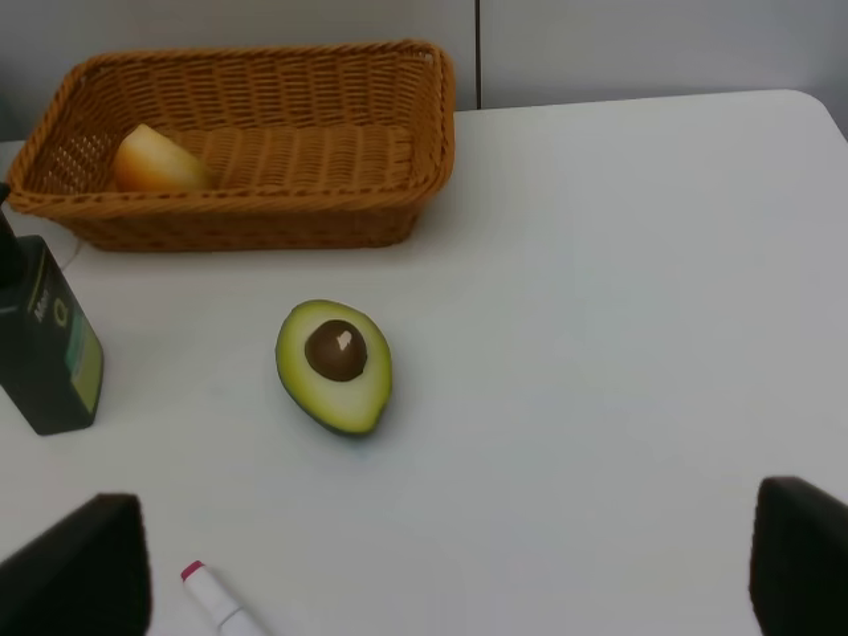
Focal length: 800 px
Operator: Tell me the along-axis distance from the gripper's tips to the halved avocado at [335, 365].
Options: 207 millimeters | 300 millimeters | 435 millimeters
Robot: 300 millimeters
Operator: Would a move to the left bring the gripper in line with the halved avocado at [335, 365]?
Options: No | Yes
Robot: Yes
